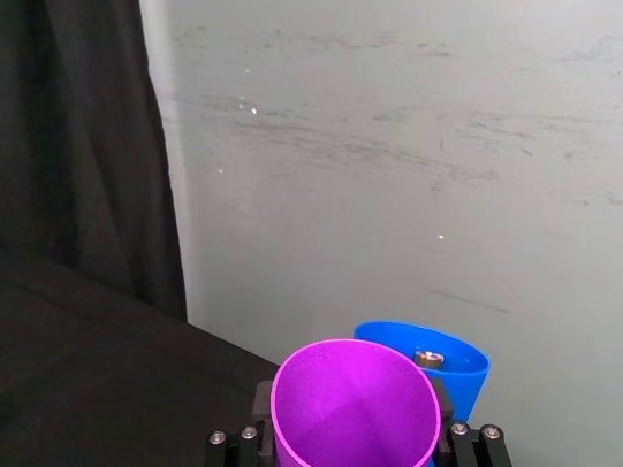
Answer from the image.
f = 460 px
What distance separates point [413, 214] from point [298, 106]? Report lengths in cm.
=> 23.0
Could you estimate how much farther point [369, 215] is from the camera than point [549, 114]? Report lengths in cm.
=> 17.8
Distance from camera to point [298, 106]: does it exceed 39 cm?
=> Yes.
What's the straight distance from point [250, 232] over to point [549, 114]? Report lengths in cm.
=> 51.3
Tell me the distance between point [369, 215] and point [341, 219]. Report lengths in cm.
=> 4.9
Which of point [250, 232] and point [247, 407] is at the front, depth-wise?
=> point [247, 407]
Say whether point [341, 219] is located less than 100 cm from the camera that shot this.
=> Yes.
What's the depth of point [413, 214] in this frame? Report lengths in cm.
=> 63.5
